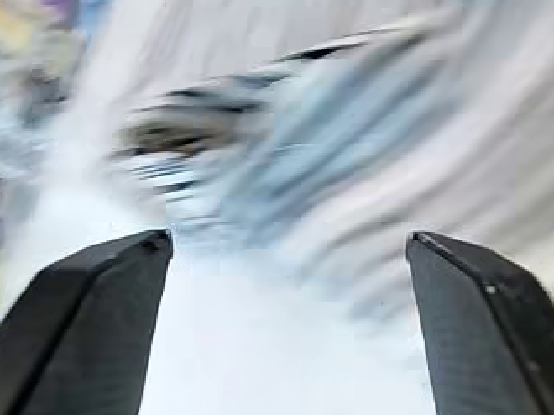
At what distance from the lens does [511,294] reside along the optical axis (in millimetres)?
66

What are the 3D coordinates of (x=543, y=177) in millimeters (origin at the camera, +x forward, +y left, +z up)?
(116, -62, 7)

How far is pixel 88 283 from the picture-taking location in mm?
72

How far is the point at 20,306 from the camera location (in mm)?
69

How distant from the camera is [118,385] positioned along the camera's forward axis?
3.06 inches

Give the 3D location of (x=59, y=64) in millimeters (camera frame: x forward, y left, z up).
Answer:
(758, 311, 205)

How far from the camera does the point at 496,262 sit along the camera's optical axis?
74 mm

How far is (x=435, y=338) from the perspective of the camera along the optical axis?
0.088 m

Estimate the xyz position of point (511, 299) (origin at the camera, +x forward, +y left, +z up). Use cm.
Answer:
(6.5, -3.1, -1.2)

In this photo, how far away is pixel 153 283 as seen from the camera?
9.6 centimetres

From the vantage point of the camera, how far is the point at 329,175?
173mm

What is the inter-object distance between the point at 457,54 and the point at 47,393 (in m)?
0.135

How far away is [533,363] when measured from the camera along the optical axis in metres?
0.057
